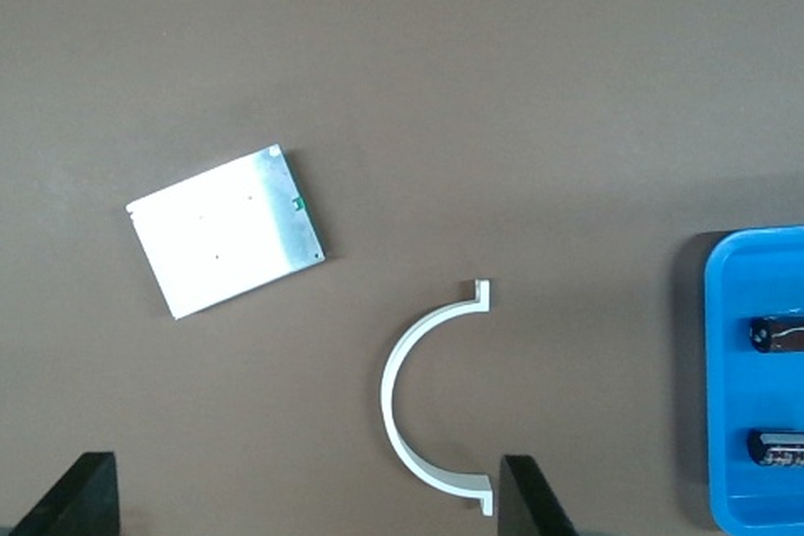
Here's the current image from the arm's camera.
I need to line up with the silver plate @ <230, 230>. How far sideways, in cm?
Left by 8.3cm
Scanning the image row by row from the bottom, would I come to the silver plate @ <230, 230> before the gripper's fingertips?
No
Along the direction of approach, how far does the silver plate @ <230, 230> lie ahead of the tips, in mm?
About 352mm
